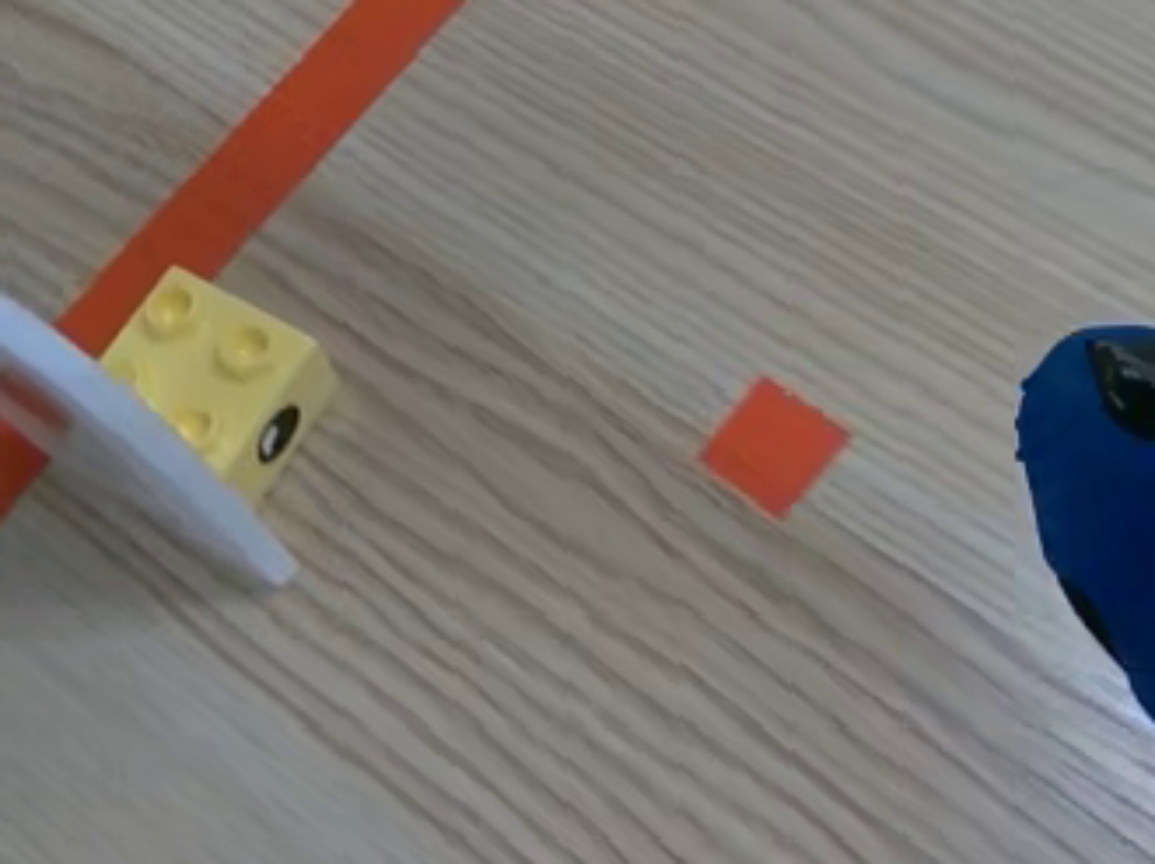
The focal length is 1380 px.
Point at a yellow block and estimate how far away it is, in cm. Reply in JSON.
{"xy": [236, 379], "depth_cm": 23.5}
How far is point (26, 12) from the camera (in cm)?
29.4
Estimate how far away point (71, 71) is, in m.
0.287
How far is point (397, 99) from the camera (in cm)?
27.7
